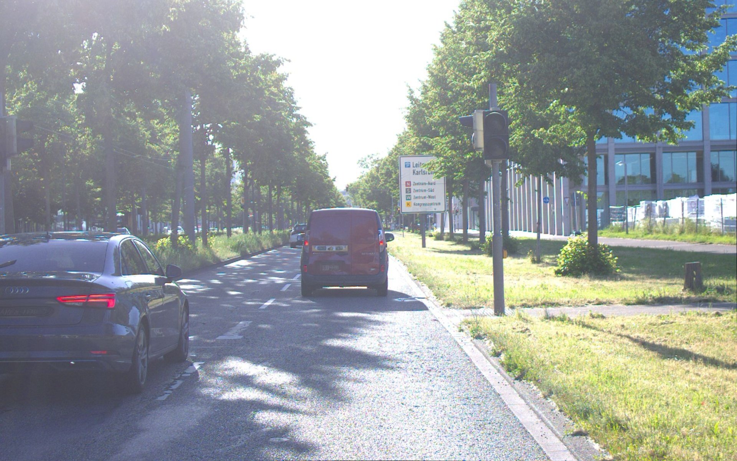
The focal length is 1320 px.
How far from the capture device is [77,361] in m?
9.85

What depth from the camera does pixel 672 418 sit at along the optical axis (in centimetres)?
938

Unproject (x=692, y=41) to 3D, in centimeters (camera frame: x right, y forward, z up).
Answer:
(787, 3173, 441)

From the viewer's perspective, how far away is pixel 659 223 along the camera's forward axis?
246 ft

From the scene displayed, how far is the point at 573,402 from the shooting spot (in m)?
10.1

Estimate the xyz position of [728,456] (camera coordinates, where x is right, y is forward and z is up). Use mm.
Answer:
(2194, 7966, -1384)

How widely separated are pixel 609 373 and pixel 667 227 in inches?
2434

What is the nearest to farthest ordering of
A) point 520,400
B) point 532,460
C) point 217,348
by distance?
point 532,460 < point 520,400 < point 217,348

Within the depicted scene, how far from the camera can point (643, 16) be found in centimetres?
3213

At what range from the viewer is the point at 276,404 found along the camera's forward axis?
1126cm

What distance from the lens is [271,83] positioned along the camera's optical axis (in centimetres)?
4345

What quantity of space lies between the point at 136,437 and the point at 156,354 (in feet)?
6.93

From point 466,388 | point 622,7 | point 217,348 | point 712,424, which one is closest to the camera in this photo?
point 712,424

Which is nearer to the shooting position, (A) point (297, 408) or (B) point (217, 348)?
(A) point (297, 408)

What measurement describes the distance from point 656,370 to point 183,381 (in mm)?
4566

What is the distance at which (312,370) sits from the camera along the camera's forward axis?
13.7 m

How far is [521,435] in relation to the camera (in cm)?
946

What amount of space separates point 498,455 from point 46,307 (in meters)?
3.60

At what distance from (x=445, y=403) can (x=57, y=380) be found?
10.9 ft

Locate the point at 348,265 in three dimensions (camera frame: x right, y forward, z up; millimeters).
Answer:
(-334, 25377, -758)

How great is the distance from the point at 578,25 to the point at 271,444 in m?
23.3

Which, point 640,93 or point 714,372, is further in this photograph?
point 640,93

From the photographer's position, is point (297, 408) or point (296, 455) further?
point (297, 408)
